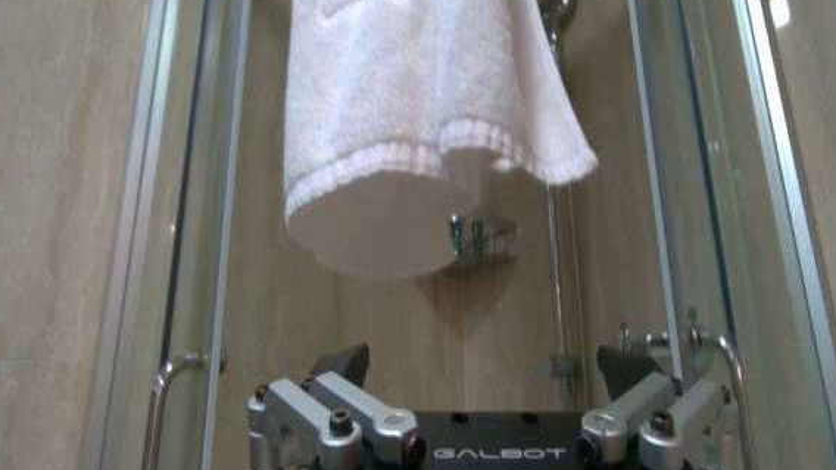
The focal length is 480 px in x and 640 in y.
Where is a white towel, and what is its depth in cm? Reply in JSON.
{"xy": [423, 78], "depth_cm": 34.8}
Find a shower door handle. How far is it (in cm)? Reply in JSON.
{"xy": [187, 361], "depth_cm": 53.0}
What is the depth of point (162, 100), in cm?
93.9
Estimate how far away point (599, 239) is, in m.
1.120
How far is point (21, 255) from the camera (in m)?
0.779
